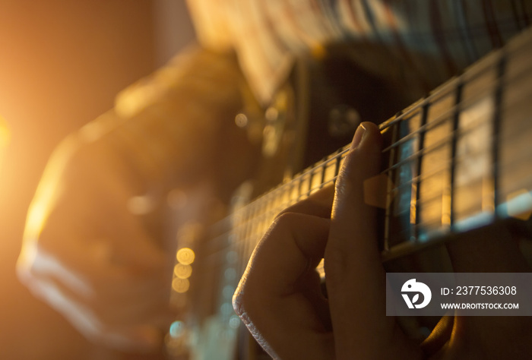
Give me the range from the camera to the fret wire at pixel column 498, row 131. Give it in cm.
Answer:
About 16.2 centimetres
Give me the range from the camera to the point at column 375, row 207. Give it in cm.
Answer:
About 19.4 centimetres
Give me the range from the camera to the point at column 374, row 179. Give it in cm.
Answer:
About 19.6 centimetres
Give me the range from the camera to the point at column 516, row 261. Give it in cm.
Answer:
About 17.5 centimetres
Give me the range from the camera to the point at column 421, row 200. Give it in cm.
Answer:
About 18.2 centimetres
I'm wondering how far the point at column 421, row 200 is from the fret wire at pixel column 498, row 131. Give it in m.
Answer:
About 0.031 metres
